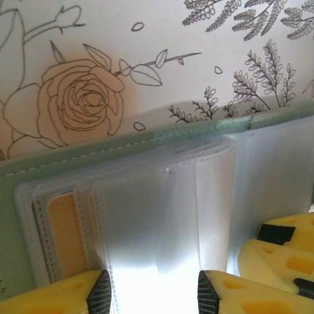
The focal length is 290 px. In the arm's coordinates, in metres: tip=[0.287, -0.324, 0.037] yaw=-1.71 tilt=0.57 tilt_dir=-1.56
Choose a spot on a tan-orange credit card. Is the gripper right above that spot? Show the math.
Tan-orange credit card: at (66, 237)
Going straight down, the gripper lands at: (142, 270)
Offset right in the image ≈ -0.023 m
Offset up in the image ≈ 0.019 m
Image right, in the arm's axes = (cos(yaw), sin(yaw)) = (cos(-1.71), sin(-1.71)) = (-0.139, -0.990)
Image up, in the arm's axes = (-sin(yaw), cos(yaw)) = (0.990, -0.139)
Move = offset right * image right + offset up * image up = -0.023 * (-0.139, -0.990) + 0.019 * (0.990, -0.139) = (0.022, 0.020) m
New position = tip + move = (0.287, -0.324) + (0.022, 0.020) = (0.309, -0.304) m
Length of the move = sqrt(0.022^2 + 0.020^2) = 0.030 m
Lined up (within 0.02 m)? 0.030 >= 0.02, so no
